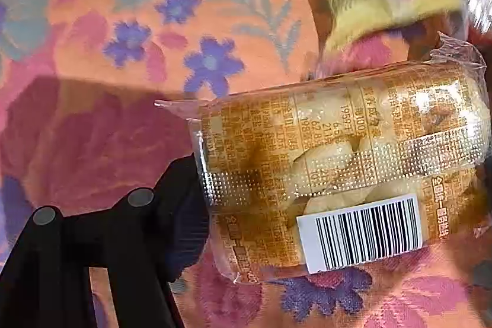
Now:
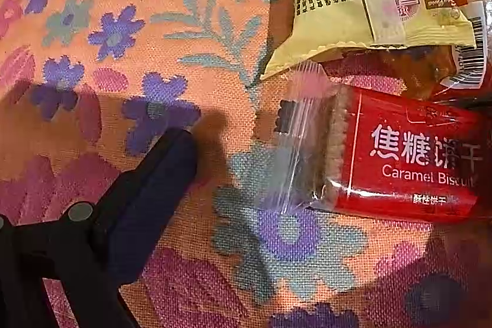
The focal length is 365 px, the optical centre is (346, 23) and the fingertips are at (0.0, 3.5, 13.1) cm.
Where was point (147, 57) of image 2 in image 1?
[203, 25]
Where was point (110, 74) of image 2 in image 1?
[173, 36]
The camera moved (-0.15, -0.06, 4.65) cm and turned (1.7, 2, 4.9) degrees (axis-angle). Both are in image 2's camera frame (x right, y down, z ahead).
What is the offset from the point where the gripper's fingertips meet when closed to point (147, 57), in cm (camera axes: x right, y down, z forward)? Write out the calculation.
Match in image 1: (203, 25)
Lens distortion: too large to triangulate
Depth: about 12.0 cm
Right of the camera: about -7.4 cm
Down from the camera: about 1.2 cm
Offset = (right, down, depth) - fingertips = (-7.4, 1.2, 12.0) - (0.0, 3.5, 13.1) = (-7.4, -2.3, -1.1) cm
Between the fingers? no
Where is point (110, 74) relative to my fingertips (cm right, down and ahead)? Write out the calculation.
Match in image 1: (173, 36)
Lens distortion: too large to triangulate
Depth: about 11.3 cm
Right of the camera: about -8.7 cm
Down from the camera: about 1.9 cm
Offset = (right, down, depth) - fingertips = (-8.7, 1.9, 11.3) - (0.0, 3.5, 13.1) = (-8.7, -1.6, -1.8) cm
Between the fingers? no
